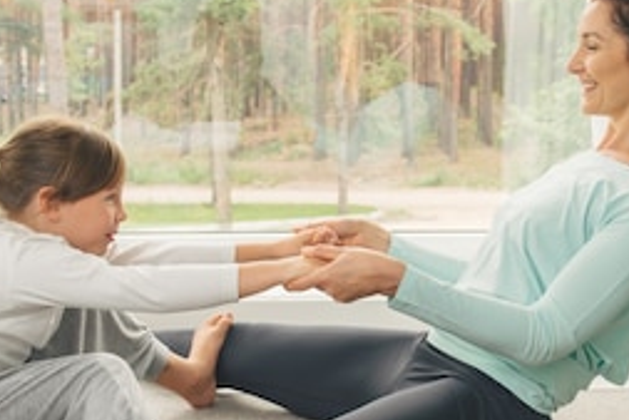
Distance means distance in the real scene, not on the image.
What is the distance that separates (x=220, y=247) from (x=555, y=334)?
68 centimetres

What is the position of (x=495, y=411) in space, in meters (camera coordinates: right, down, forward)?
(0.25, 0.28, 2.32)

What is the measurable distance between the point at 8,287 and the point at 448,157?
5.75 feet

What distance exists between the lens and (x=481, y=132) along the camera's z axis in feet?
12.7

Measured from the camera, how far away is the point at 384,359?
261 cm

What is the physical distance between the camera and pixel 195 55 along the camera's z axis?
12.5ft

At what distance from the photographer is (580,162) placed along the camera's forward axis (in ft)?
8.11

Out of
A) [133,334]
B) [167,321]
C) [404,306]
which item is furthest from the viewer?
[167,321]

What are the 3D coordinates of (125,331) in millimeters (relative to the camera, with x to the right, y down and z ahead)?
(-305, 197, 2720)

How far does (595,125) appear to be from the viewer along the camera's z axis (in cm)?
346

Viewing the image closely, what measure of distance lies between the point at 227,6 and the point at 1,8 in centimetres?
49

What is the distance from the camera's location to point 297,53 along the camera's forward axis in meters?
3.82

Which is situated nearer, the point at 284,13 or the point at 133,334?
the point at 133,334

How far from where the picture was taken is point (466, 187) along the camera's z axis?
3.90m

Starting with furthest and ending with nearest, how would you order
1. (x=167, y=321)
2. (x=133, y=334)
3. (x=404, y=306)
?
(x=167, y=321) > (x=133, y=334) > (x=404, y=306)

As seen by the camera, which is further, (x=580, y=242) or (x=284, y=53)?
(x=284, y=53)

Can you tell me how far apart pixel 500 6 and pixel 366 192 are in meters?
0.52

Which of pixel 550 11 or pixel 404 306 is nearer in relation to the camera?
pixel 404 306

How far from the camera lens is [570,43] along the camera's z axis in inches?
149

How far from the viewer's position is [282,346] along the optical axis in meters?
2.81

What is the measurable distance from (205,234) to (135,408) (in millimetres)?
1579

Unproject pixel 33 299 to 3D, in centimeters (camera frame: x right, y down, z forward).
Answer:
(-38, 12, 231)

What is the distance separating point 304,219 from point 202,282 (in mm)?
1712
